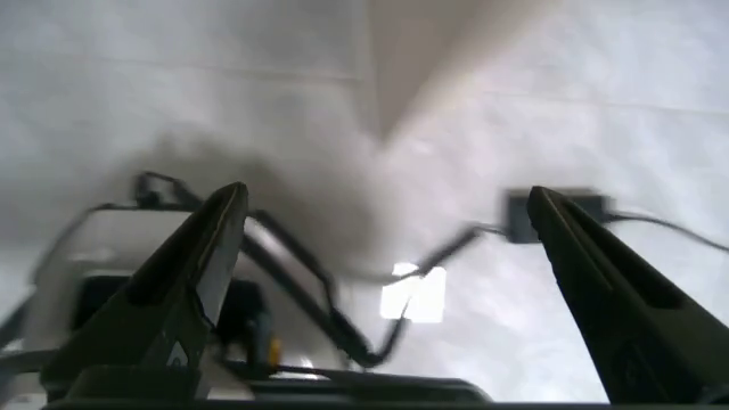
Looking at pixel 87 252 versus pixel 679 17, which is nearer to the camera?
pixel 87 252

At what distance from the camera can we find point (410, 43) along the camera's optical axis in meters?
0.768

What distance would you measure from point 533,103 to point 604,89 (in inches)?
6.32

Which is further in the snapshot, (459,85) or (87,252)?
(459,85)

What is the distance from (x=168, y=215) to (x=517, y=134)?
2.208 ft

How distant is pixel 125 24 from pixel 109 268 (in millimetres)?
541

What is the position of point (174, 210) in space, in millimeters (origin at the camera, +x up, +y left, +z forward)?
(-8, 254, 502)

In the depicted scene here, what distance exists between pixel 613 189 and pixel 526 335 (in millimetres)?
363

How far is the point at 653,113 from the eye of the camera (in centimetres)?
80.2

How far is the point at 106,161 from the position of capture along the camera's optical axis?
0.759m

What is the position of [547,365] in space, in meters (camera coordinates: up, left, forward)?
(-0.352, -0.403, 0.808)

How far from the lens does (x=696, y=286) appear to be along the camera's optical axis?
0.808 metres

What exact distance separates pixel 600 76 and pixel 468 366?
0.690 m

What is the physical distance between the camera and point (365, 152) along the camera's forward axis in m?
0.755

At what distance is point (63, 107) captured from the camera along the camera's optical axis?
2.475ft

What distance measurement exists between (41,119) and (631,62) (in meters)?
1.246

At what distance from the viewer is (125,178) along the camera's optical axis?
75.8 cm

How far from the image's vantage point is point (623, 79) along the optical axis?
80.0cm

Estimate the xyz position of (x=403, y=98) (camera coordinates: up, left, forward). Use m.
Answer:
(0.217, -0.084, 0.765)

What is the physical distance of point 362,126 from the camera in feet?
2.474

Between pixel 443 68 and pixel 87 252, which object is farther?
pixel 443 68
